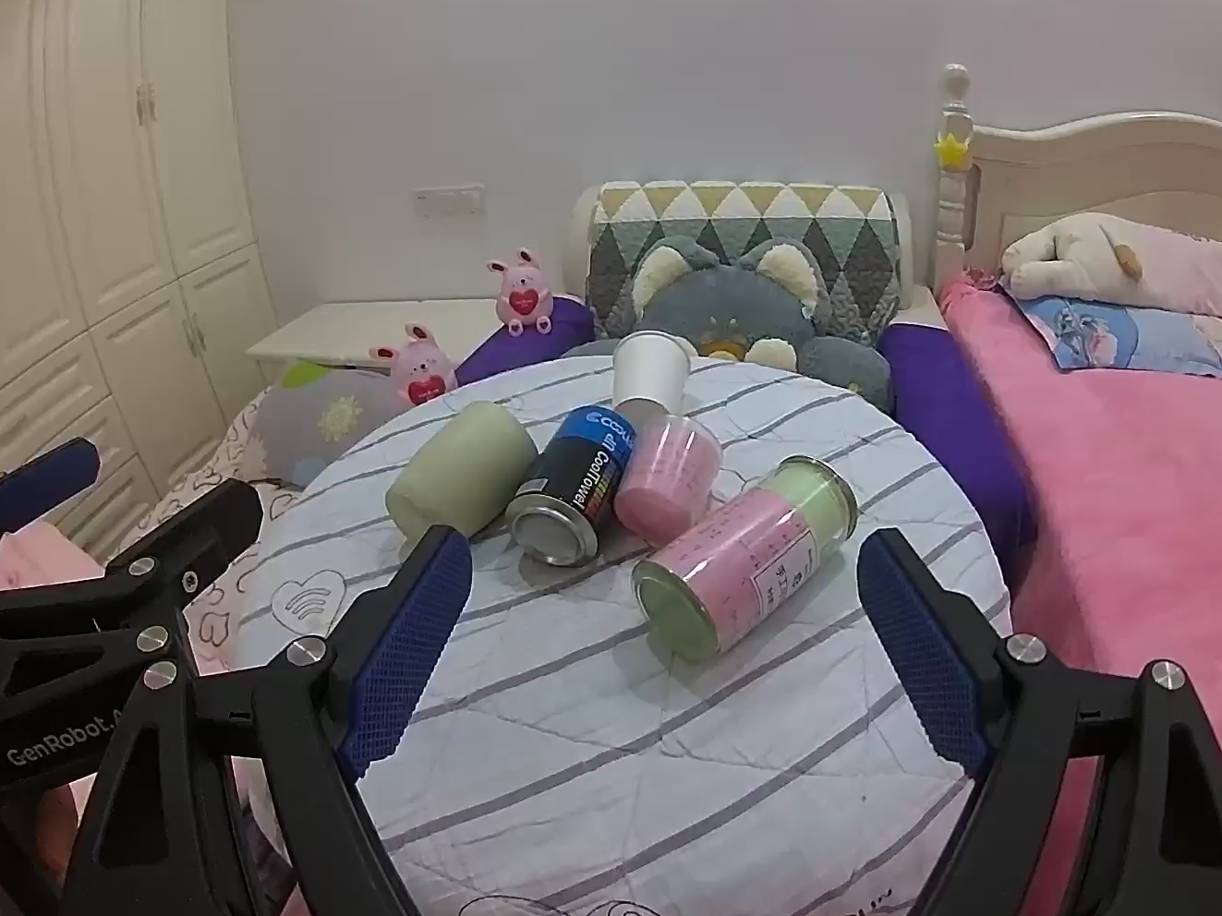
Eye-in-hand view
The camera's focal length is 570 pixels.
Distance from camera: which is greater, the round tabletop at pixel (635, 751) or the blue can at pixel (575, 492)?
the blue can

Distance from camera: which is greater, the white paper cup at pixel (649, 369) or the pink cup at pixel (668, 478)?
the white paper cup

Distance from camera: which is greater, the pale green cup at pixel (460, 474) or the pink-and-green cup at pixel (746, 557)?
the pale green cup

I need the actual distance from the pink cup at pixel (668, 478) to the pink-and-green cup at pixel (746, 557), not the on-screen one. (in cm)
9.3 centimeters

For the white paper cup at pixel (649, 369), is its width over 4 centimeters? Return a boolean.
true

